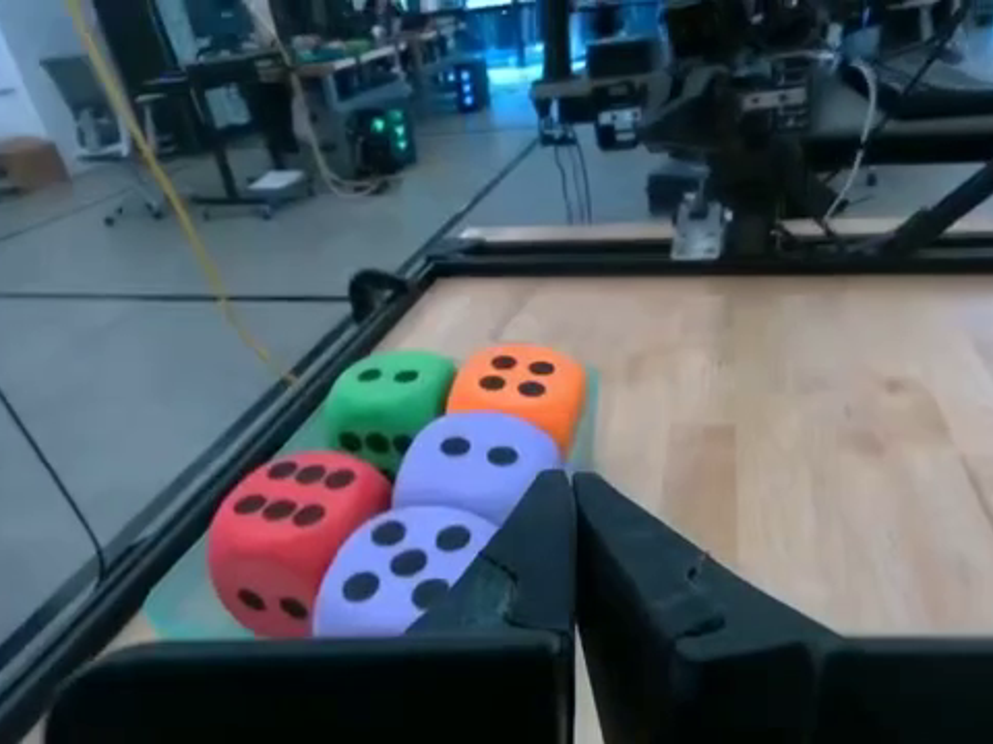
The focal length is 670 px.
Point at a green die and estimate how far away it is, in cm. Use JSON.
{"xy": [385, 401], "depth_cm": 41.7}
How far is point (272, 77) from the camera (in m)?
3.947
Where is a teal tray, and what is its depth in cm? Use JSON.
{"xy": [187, 616], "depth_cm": 39.1}
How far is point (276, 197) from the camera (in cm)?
425.8
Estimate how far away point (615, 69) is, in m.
1.073
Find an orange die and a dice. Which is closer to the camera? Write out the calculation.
Orange die: at (524, 381), depth ≈ 41.8 cm
Dice: at (288, 515), depth ≈ 33.6 cm
Compare the depths: 33.6 < 41.8
Closer: dice
